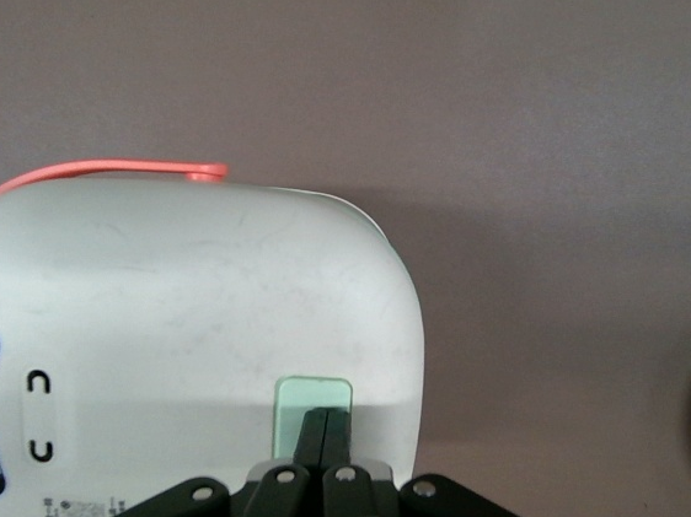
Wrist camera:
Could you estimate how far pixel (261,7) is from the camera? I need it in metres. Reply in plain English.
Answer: That's 0.315 m.
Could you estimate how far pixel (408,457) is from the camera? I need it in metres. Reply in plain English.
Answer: That's 0.172 m.
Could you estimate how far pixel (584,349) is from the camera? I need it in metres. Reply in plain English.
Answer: That's 0.337 m.
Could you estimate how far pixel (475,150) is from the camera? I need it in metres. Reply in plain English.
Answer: That's 0.321 m.
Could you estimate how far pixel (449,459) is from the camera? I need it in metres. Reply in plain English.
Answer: That's 0.356 m.
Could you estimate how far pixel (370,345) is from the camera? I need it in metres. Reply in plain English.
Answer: That's 0.158 m.
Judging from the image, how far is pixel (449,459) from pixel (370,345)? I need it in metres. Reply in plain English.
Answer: Just about 0.245 m.
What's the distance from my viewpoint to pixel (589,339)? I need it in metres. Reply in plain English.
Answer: Close to 0.336 m.
